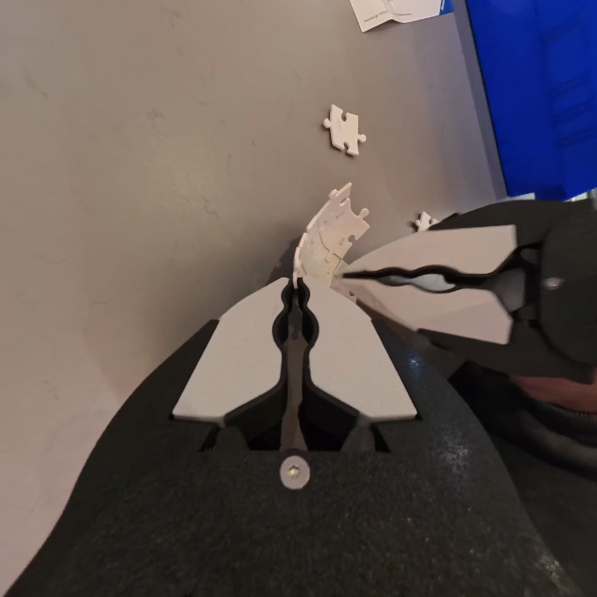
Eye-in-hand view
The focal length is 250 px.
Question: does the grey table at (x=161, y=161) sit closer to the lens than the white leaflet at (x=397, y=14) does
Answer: Yes

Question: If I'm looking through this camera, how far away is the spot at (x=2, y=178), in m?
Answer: It's about 0.105m away.

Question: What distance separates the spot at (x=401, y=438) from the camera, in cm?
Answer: Its depth is about 5.8cm.

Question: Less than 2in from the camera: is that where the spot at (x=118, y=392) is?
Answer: No

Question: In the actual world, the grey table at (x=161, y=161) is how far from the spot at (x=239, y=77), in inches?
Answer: It comes to 2.9in.

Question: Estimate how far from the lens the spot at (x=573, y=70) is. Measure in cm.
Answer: Around 22.6cm.

